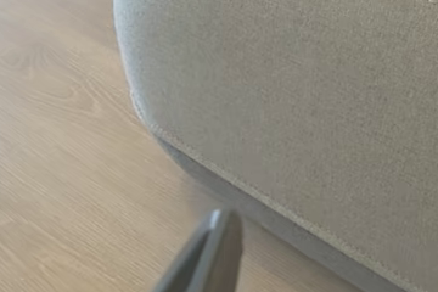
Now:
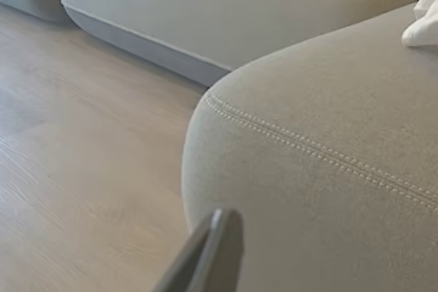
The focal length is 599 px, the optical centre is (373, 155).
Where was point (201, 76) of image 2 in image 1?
out of view
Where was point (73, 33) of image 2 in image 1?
out of view
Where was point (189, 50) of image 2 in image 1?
out of view
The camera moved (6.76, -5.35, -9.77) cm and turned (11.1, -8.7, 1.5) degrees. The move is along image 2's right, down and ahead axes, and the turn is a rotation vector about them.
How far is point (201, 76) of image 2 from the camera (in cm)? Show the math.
Match in image 1: out of view, so can't triangulate
Depth ≈ 133.6 cm
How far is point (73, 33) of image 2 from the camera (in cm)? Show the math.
Match in image 1: out of view, so can't triangulate
Depth ≈ 172.7 cm
